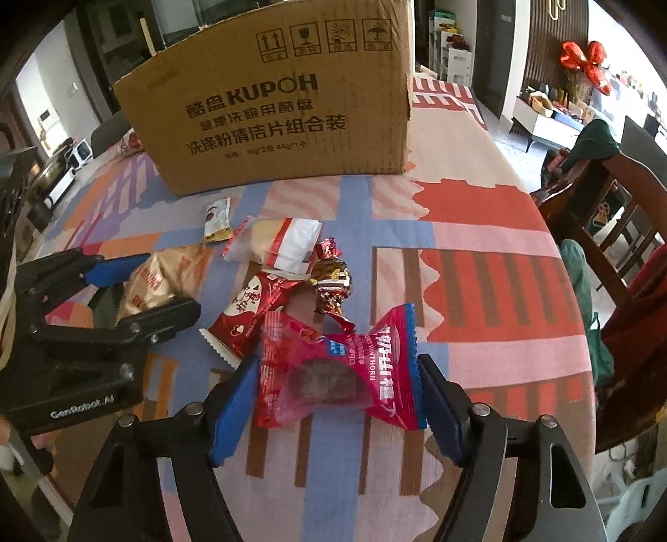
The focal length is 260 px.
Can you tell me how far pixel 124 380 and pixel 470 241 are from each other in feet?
0.67

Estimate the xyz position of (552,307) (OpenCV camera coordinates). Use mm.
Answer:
(140, 13, 123)

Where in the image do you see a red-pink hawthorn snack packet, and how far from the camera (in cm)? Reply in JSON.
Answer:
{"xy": [337, 370], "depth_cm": 10.1}

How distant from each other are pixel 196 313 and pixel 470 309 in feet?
0.52

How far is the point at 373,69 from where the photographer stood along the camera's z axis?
0.381 ft

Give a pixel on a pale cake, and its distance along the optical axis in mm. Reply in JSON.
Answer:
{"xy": [283, 244], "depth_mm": 159}

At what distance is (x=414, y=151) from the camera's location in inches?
8.51

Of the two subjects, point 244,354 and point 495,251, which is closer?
point 244,354

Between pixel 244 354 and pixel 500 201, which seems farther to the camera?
pixel 500 201

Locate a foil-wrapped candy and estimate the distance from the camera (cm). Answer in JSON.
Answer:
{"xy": [331, 284], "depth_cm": 13.2}

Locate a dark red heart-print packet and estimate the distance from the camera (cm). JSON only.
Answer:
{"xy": [254, 308], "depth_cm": 12.7}

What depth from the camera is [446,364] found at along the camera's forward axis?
119mm

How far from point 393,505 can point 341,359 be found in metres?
0.08

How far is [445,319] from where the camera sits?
5.18 inches

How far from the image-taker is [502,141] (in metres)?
1.53

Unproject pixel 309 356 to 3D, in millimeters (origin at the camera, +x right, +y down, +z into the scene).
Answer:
(-12, 29, 104)

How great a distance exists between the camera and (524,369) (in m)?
0.11

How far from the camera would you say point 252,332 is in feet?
0.41

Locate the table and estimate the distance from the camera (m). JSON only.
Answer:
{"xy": [479, 259], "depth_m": 0.148}

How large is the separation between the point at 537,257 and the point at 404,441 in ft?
0.50

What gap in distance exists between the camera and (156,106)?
0.413 feet

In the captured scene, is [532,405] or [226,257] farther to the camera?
[226,257]
